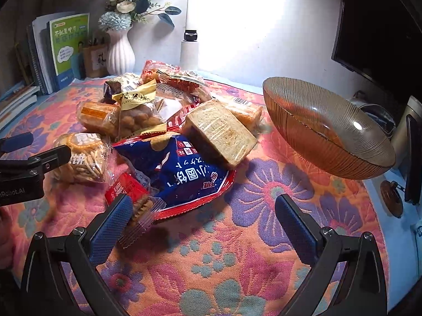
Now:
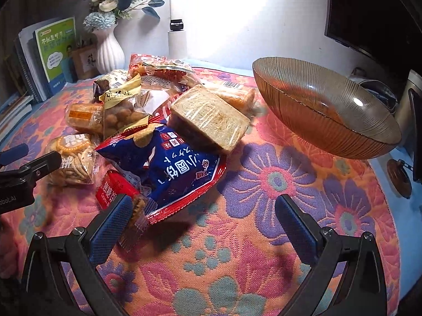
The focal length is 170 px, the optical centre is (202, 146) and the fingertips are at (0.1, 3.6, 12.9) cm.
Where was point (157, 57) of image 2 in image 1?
[171, 66]
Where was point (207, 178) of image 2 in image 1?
[213, 189]
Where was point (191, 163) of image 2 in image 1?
[200, 172]
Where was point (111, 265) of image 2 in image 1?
[118, 265]
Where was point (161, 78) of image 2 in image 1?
[174, 88]
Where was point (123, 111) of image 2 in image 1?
[141, 115]
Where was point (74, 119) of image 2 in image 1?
[86, 117]
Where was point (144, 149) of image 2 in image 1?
[158, 152]
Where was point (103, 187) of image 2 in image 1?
[115, 187]
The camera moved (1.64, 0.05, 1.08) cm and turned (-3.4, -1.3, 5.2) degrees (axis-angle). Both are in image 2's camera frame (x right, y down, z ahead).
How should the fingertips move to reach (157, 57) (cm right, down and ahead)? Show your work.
Match in image 1: (171, 66)
Lens distortion: too large to triangulate
Estimated depth ≈ 27.2 cm
Right of the camera ≈ -8.2 cm
Down from the camera ≈ -16.1 cm
Offset = (right, down, depth) - fingertips = (-8.2, -16.1, 27.2) - (0.1, 3.6, 12.9) = (-8.3, -19.7, 14.3) cm
Between the fingers? no
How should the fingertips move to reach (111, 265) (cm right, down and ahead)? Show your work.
Match in image 1: (118, 265)
Lens distortion: too large to triangulate
Estimated depth ≈ 9.8 cm
Right of the camera ≈ -7.5 cm
Down from the camera ≈ 9.8 cm
Offset = (right, down, depth) - fingertips = (-7.5, 9.8, 9.8) - (0.1, 3.6, 12.9) = (-7.6, 6.2, -3.1) cm
Between the fingers? no
